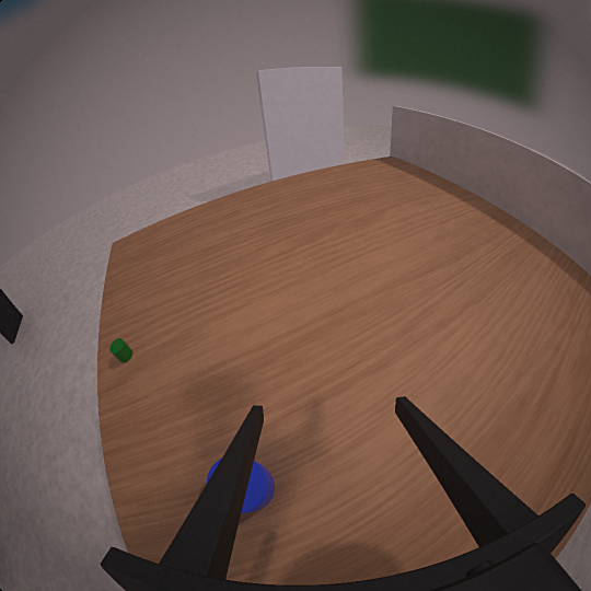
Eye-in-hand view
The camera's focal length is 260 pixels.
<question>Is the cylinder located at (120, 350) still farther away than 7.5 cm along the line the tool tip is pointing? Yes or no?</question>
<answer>yes</answer>
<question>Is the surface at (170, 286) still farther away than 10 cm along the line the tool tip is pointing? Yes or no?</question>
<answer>yes</answer>
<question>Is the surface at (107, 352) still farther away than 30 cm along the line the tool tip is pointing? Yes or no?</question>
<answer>no</answer>
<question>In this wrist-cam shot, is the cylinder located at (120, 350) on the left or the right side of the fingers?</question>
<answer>left</answer>
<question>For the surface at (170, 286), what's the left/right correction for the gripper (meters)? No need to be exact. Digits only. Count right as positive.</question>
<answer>-0.21</answer>
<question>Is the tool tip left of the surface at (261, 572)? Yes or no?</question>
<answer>no</answer>
